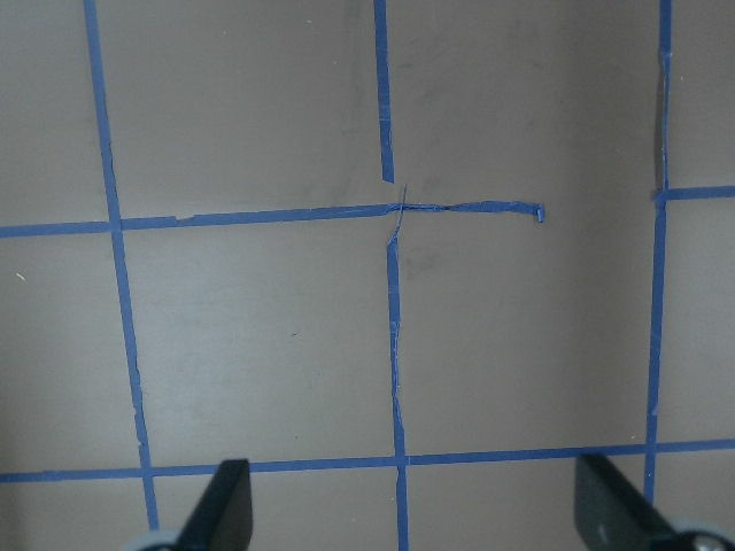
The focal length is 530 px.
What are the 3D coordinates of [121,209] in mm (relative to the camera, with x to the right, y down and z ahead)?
(-221, -61, 474)

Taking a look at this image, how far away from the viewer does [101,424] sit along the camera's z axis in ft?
1.66

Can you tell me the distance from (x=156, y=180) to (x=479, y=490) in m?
0.42

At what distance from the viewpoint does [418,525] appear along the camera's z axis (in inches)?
20.48

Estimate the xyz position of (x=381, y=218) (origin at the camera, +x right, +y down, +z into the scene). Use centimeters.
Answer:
(1.1, -5.2, 47.3)

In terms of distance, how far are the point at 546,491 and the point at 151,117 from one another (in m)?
0.50

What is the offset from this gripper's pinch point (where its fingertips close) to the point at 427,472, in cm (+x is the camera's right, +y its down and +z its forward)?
(4.4, 12.9, 35.1)

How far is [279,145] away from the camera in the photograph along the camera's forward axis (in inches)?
18.26

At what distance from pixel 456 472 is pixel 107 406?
1.107 feet

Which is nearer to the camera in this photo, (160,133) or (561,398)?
(160,133)

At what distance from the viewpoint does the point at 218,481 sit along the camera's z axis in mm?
131

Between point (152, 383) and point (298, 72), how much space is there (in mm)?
313

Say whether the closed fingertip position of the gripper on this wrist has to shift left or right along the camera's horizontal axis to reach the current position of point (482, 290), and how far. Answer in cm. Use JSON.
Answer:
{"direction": "right", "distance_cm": 9.1}

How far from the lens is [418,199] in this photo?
18.50 inches

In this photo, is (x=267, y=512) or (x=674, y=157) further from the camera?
(x=267, y=512)

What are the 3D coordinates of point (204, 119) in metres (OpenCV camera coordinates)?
(-0.142, -0.136, 0.461)

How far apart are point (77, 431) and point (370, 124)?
1.305ft

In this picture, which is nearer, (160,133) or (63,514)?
(160,133)

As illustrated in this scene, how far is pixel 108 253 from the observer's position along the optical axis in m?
0.48

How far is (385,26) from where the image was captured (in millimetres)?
447

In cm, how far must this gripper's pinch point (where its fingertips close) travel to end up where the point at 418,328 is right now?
33.0

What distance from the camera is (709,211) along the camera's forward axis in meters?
0.47

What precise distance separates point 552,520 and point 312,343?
291 mm

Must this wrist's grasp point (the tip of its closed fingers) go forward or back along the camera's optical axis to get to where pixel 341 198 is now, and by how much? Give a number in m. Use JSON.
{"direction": "forward", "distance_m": 0.310}

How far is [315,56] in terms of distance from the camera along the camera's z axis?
1.481ft
